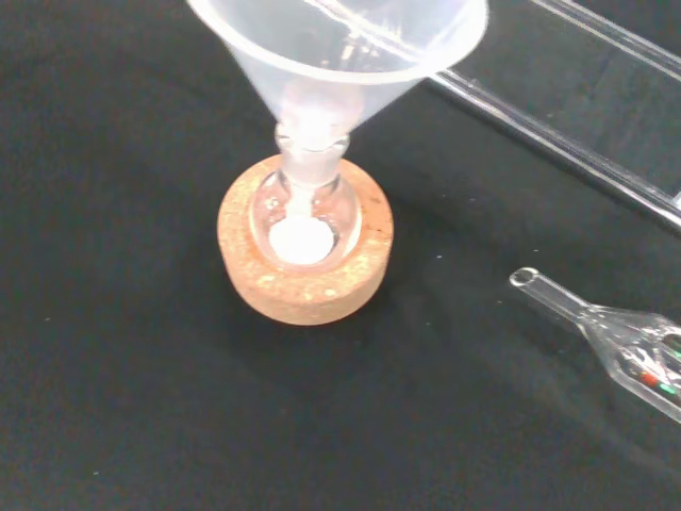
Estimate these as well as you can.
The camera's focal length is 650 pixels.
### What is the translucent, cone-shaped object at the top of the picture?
A funnel

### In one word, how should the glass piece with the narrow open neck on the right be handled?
Gently

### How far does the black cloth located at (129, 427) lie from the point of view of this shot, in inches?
11 inches

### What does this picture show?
A translucent funnel sits in a small glass flask held by a cork ring on a black surface, with other clear items to the right.

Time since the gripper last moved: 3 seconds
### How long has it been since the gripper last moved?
It has been 3 seconds since the gripper last moved.

